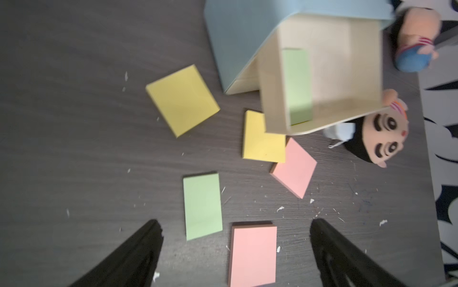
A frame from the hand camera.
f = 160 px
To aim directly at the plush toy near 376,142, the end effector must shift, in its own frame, down.
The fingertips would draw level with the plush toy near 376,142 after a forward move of 20.4 cm.
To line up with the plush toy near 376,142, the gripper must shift right.
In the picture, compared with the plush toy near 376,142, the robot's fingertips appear lower.
